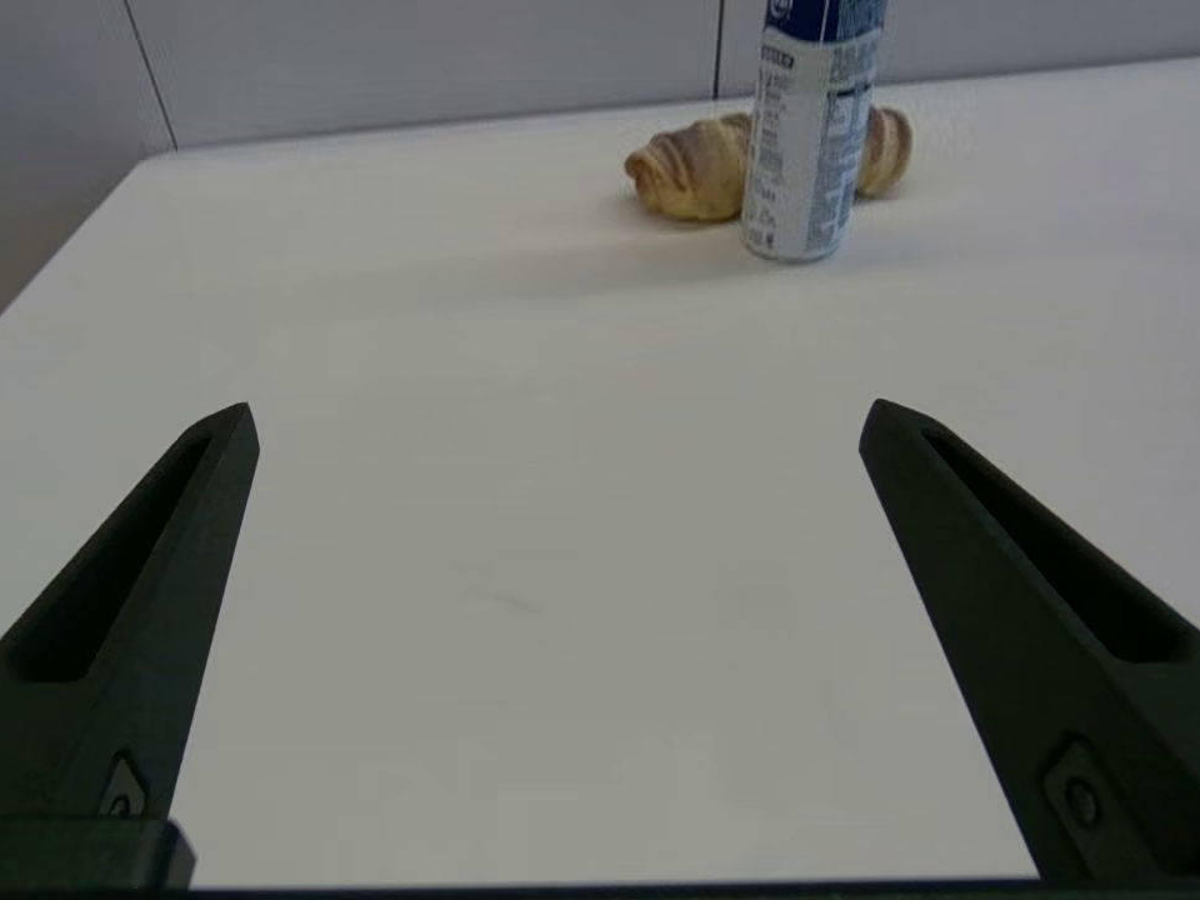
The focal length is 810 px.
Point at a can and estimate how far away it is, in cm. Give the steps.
Position in the image: (811, 220)
Edge pixels: (754, 119), (864, 134)
Apparent size = √((864 − 754)² + (134 − 119)²) = 111 px
Real size ≈ 4.8 cm
Depth = focal length × real size / apparent size = 810 × 4.8 / 111 = 35.0 cm
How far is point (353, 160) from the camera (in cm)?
55.4
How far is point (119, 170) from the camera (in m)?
0.594
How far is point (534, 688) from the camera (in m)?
0.227
